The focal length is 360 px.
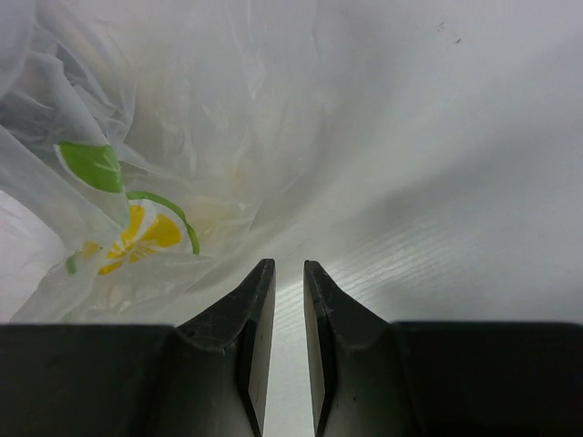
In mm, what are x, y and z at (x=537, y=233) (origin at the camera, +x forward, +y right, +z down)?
(176, 124, 8)

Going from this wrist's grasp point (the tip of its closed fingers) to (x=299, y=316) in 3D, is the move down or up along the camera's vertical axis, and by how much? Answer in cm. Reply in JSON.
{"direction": "down", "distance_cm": 3.9}

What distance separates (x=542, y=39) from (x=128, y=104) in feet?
0.93

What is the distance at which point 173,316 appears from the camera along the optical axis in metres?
0.26

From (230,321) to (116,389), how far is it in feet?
0.17

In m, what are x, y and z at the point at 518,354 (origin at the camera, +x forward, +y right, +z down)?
(0.031, 0.020, 0.012)

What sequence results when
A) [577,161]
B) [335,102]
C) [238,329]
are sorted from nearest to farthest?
[238,329] < [577,161] < [335,102]

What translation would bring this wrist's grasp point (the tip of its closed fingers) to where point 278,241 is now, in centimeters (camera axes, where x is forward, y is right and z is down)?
(8.8, -0.7, -0.5)

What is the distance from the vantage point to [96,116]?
0.28m

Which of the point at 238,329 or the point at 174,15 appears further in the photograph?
the point at 174,15

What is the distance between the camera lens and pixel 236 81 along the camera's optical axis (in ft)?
0.89

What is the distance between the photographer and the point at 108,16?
0.980 ft

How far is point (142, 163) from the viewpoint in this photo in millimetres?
290

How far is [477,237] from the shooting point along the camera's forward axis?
0.19m

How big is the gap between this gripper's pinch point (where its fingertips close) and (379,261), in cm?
7.7

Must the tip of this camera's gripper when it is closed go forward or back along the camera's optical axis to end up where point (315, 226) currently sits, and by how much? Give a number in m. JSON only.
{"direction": "forward", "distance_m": 0.077}

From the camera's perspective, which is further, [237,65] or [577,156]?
[237,65]

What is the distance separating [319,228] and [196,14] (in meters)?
0.20

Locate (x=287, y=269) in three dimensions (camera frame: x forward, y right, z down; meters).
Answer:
(0.228, -0.001, 0.033)

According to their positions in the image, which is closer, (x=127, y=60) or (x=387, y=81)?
(x=387, y=81)

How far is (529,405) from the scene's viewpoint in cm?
2.9

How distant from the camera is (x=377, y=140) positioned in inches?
8.58

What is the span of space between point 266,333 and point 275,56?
212mm

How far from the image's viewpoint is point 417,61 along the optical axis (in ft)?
0.71

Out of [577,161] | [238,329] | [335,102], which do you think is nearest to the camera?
[238,329]

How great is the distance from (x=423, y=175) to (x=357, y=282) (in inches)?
2.83

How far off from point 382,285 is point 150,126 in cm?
21.7
